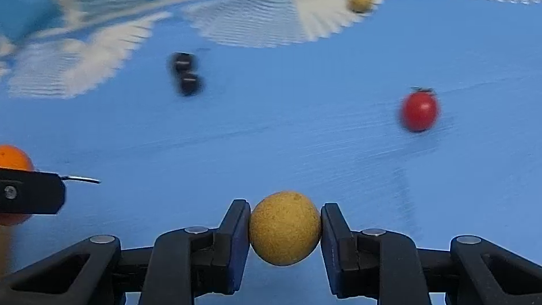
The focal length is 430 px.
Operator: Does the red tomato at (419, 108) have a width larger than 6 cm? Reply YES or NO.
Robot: NO.
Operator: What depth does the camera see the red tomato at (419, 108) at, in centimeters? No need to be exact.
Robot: 34 cm from the camera.
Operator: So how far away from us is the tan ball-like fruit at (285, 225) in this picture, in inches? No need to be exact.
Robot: Somewhere near 5 in.
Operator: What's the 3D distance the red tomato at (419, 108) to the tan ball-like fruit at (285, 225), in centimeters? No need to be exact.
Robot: The distance is about 24 cm.
